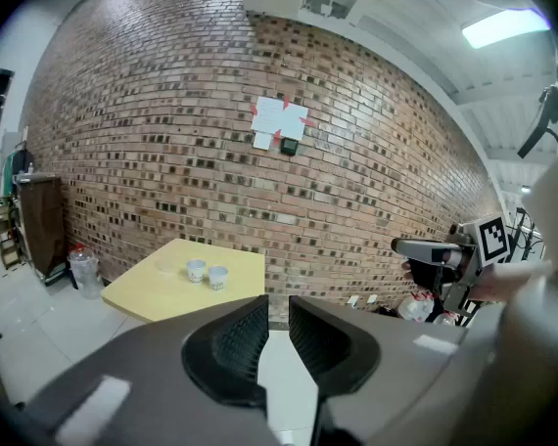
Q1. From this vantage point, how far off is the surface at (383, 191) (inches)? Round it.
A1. approximately 37 inches

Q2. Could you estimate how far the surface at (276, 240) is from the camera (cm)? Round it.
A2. approximately 95 centimetres

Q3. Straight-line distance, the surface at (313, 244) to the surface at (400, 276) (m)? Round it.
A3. approximately 1.08 metres

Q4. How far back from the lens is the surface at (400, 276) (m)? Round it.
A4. approximately 1.19 metres

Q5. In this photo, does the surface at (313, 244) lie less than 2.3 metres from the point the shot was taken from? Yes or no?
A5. yes

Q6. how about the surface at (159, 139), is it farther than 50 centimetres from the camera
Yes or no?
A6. yes

